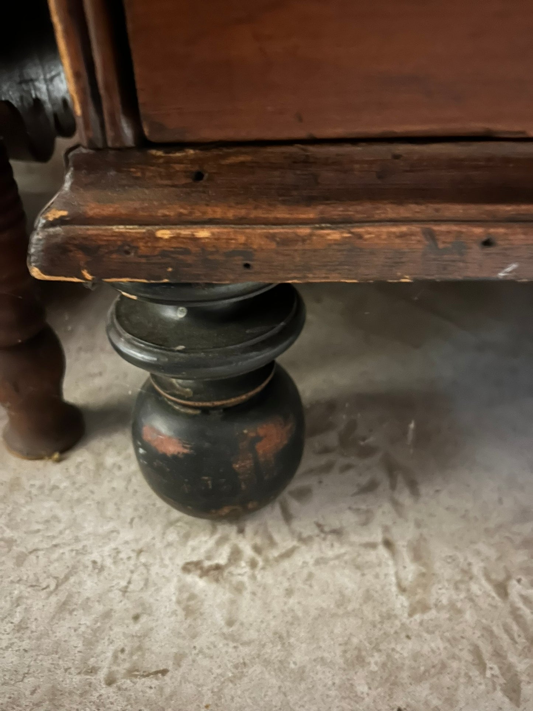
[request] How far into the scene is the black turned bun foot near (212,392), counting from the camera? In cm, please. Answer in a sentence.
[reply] The black turned bun foot near (212,392) sits 42.3 cm from the camera.
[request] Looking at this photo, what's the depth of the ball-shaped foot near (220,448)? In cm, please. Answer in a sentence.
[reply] In this image, the depth of the ball-shaped foot near (220,448) is roughly 43.2 cm.
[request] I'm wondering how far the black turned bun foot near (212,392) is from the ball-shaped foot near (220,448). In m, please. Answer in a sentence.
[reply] The estimated distance from the black turned bun foot near (212,392) to the ball-shaped foot near (220,448) is 0.032 m.
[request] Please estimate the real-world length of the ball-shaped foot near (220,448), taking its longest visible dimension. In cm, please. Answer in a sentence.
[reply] In the real world, the longest dimension of the ball-shaped foot near (220,448) is about 9.2 cm.
